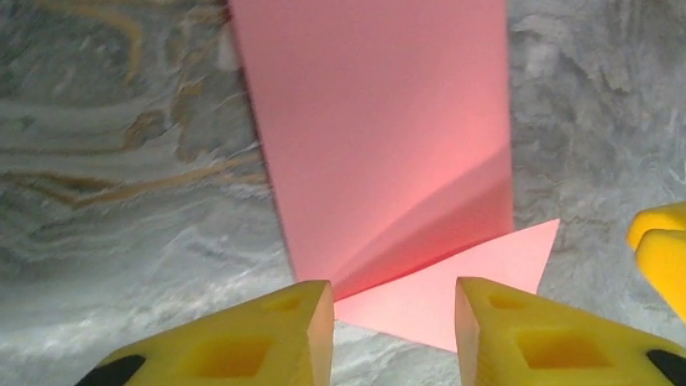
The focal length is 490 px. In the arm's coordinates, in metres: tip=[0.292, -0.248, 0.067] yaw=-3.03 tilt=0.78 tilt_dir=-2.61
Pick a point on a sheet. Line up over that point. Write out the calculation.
Sheet: at (378, 95)
Where the gripper would land: (261, 227)
Gap right in the picture ~ 0.039 m
Gap up in the picture ~ 0.034 m
Picture right, in the arm's axes = (cos(yaw), sin(yaw)) = (cos(-3.03), sin(-3.03)) = (-0.994, -0.111)
Picture up, in the arm's axes = (-sin(yaw), cos(yaw)) = (0.111, -0.994)
Move = gap right * picture right + gap up * picture up = 0.039 * (-0.994, -0.111) + 0.034 * (0.111, -0.994) = (-0.035, -0.038) m
Target = tip + move = (0.292, -0.248) + (-0.035, -0.038) = (0.257, -0.286) m
Distance to move = sqrt((-0.035)**2 + (-0.038)**2) = 0.052 m
Lined up already (within 0.02 m)? 0.052 >= 0.02, so no
